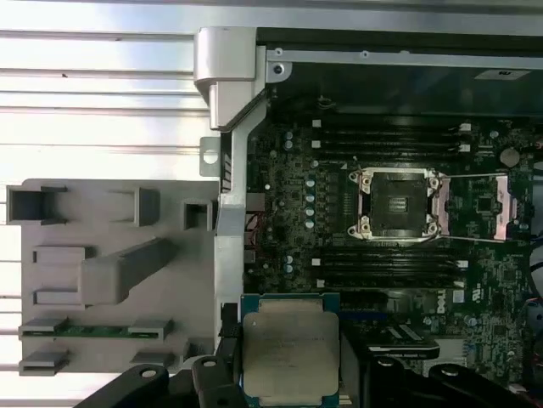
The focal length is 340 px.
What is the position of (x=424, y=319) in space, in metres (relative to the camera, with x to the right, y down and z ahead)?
(0.161, 0.117, 0.350)

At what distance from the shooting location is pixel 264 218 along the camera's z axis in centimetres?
34.4

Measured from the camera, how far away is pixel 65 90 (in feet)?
1.166

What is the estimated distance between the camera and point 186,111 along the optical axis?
35.7 cm

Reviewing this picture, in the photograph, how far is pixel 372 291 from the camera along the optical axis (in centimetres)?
34.8

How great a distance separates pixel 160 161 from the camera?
1.175 feet

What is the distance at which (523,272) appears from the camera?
13.80 inches

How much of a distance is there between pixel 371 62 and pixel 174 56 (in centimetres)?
24.1

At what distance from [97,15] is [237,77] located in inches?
10.45

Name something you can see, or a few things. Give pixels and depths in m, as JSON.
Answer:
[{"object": "cpu", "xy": [289, 348], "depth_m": 0.144}, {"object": "dark socket", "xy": [397, 204], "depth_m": 0.344}]

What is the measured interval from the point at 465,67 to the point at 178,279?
310 mm

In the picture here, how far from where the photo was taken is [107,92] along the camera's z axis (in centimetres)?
35.6

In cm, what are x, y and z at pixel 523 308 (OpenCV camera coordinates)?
(26.8, 10.7, 35.2)

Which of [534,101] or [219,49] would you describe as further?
[534,101]

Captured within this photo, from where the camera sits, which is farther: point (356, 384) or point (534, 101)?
point (534, 101)

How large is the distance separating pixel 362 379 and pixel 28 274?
379mm

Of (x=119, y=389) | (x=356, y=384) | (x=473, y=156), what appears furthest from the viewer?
(x=473, y=156)

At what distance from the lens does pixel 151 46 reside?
355 mm
